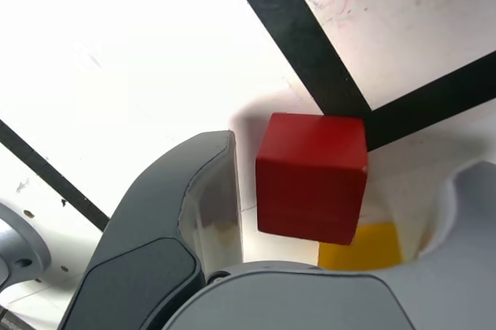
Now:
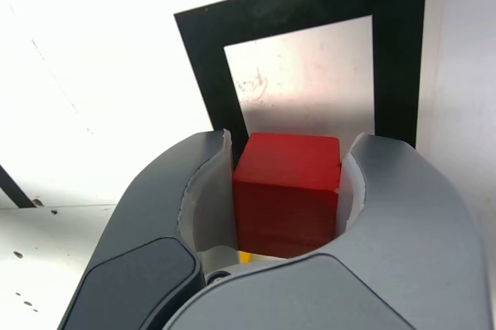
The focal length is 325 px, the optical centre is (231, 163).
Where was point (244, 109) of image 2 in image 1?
[330, 32]
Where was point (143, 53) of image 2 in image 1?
[195, 15]
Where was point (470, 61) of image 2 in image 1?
out of view
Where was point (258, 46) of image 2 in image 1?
out of view
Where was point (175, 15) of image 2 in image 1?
out of view
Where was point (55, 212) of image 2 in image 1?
hidden
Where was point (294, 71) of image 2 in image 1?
out of view
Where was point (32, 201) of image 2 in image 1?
hidden
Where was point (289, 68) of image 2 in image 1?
out of view
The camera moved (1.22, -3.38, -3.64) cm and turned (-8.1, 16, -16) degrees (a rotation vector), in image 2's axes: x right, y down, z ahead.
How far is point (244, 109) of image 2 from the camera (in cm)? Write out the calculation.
In image 1: (330, 32)
Lens distortion: small
Without the rotation = (330, 32) rotated by (8.1, -16, 16) degrees = (279, 6)
Disparity in y = 6 − 109 = -103 px
Pixels from centre = 6 − 163 = -157 px
Depth = (focal length × move down − pixels from centre × move ahead) ÷ disparity = (325 × (-3.38) − (-157) × (-3.64)) ÷ (-103) = (-1098.5 − 571.48) ÷ (-103) = -1669.98 ÷ (-103) = 16.2 cm
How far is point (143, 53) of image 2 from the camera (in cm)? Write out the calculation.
In image 1: (195, 15)
Lens distortion: small
Without the rotation = (195, 15) rotated by (8.1, -16, 16) degrees = (149, -74)
Disparity in y = -74 − 53 = -127 px
Pixels from centre = -74 − 163 = -237 px
Depth = (focal length × move down − pixels from centre × move ahead) ÷ disparity = (325 × (-3.38) − (-237) × (-3.64)) ÷ (-127) = (-1098.5 − 862.68) ÷ (-127) = -1961.18 ÷ (-127) = 15.4 cm
